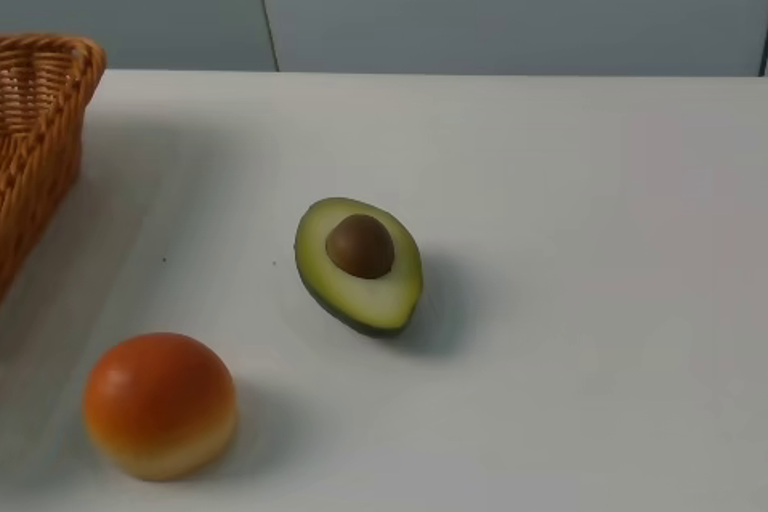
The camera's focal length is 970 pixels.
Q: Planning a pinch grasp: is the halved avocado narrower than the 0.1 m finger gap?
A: yes
